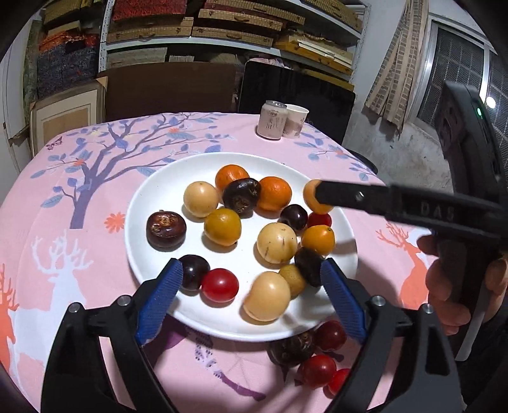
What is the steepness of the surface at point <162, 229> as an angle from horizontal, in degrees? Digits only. 14
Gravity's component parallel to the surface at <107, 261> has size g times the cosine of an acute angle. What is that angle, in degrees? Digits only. 90
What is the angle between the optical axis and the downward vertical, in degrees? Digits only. 49
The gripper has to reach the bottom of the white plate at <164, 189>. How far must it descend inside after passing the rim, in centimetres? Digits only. 3.1
